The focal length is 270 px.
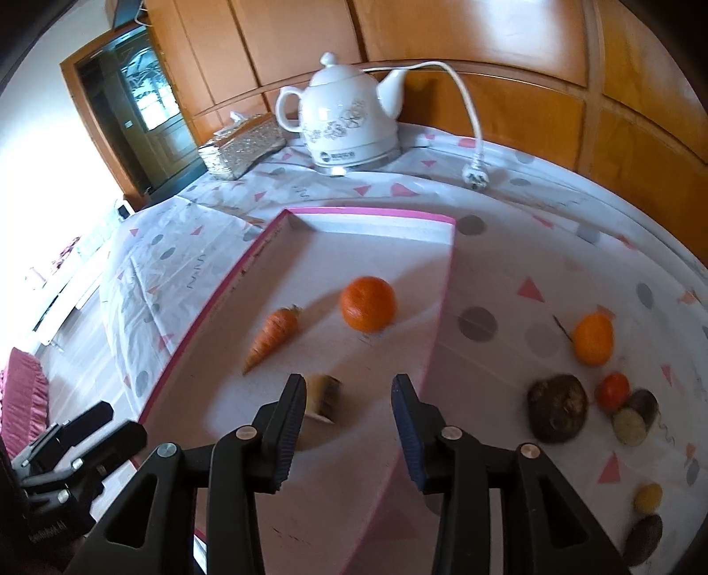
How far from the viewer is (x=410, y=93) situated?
34.6 centimetres

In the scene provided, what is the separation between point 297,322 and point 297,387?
11.0cm

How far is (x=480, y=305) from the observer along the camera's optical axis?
0.645ft

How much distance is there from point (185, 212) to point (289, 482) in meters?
0.548

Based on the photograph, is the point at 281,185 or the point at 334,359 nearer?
the point at 334,359

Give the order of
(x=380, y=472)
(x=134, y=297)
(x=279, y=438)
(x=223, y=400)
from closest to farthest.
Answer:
1. (x=279, y=438)
2. (x=380, y=472)
3. (x=223, y=400)
4. (x=134, y=297)

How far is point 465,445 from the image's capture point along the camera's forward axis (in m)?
0.066

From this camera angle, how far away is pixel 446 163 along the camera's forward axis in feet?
1.122

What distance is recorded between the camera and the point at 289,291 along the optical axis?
0.803 ft

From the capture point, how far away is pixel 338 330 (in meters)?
0.208

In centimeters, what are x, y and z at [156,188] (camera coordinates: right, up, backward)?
(-285.4, 180.1, -303.0)

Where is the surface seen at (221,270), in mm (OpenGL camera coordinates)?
(-151, 47, -301)

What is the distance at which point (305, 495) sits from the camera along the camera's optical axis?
0.453ft

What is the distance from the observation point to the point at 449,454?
0.216 feet

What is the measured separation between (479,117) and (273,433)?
462 mm

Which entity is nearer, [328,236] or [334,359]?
[334,359]

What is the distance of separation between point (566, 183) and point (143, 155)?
14.835ft
